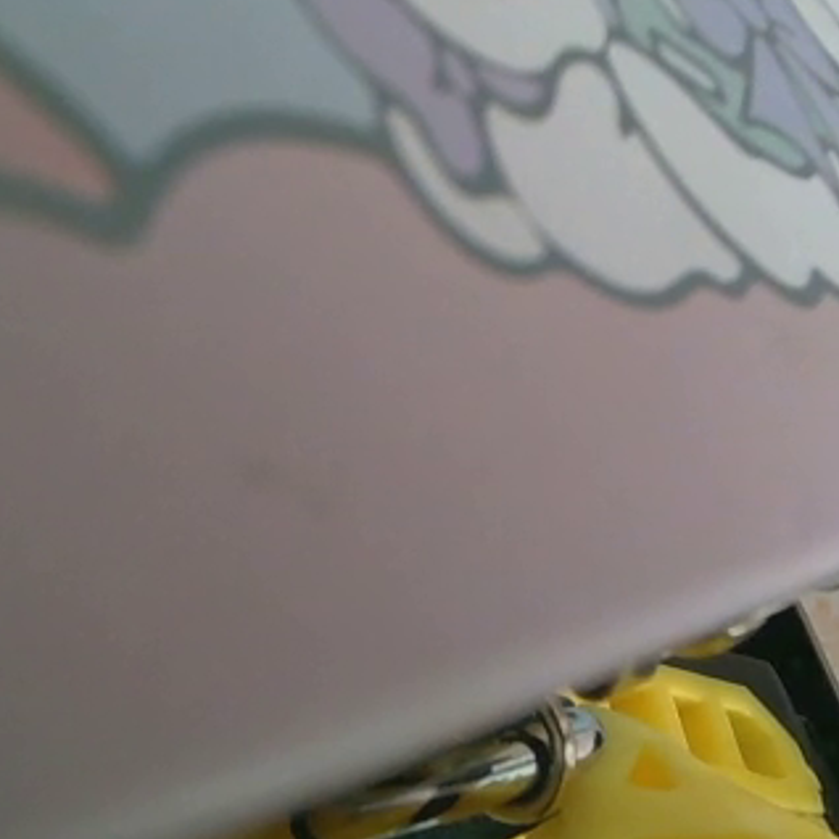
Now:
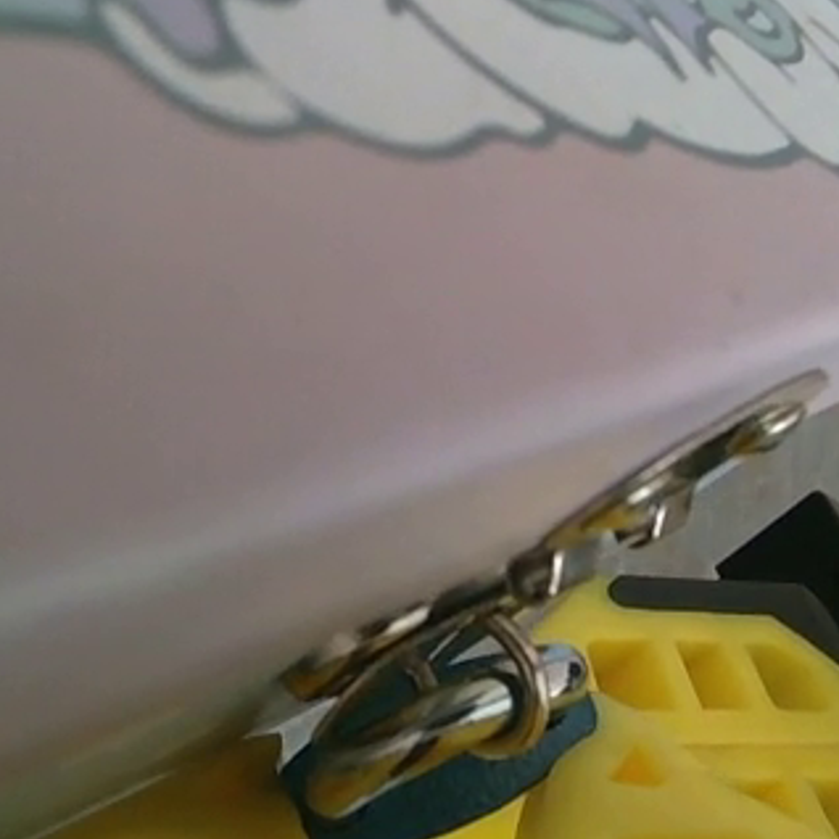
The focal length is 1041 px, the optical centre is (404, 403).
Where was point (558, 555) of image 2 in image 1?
moved
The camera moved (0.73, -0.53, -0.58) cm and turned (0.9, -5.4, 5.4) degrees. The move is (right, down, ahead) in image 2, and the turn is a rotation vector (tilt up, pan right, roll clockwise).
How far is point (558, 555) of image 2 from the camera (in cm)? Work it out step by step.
Match in image 1: it moved, so can't triangulate
Depth ≈ 7.1 cm
